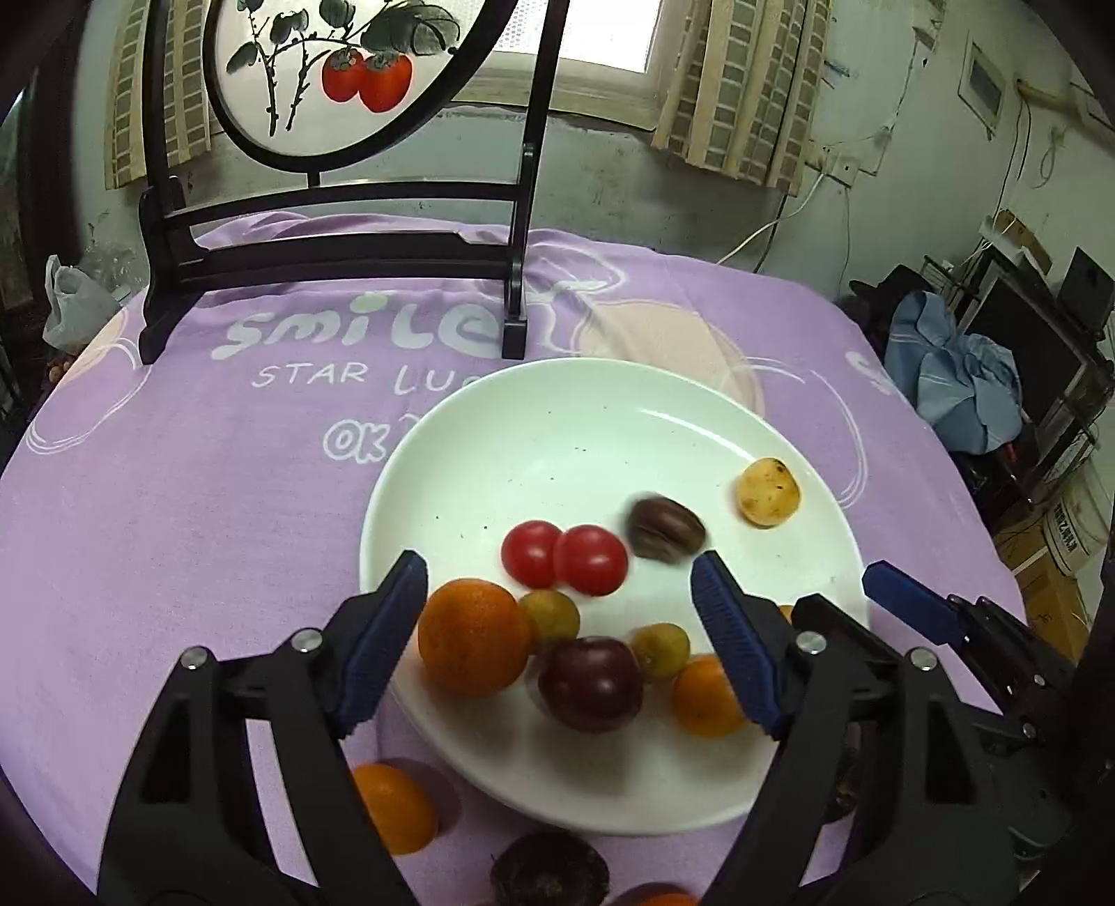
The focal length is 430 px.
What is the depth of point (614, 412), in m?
0.260
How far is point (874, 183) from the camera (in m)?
0.763
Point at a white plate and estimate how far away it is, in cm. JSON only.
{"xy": [559, 442], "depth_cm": 24.6}
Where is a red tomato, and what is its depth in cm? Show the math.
Pixel: (590, 558)
Opposite edges: (556, 542), (625, 577)
Size in the image = √((625 - 556)² + (577 - 542)²) = 77 px
Actual size ≈ 3.1 cm
Distance from the camera = focal length · actual size / size in the image = 430 · 3.1 / 77 = 17.3 cm
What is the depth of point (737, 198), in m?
0.834
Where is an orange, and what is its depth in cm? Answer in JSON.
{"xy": [474, 633], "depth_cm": 12.9}
